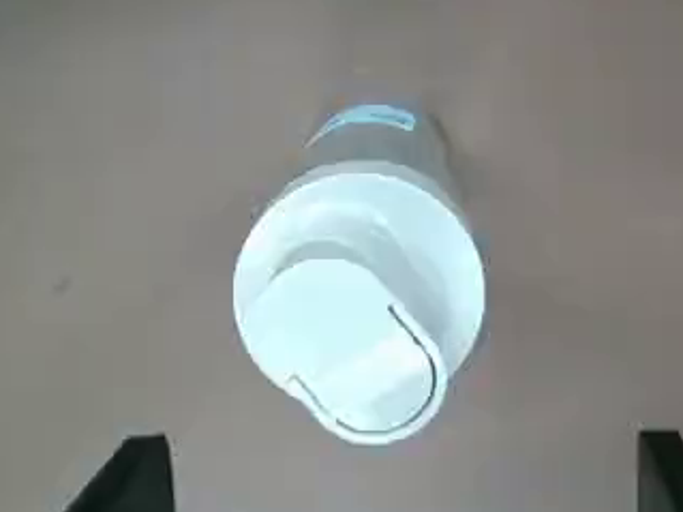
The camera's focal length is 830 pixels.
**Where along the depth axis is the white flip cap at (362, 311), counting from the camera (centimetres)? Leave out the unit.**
16.5

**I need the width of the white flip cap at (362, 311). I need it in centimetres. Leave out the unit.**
5.8

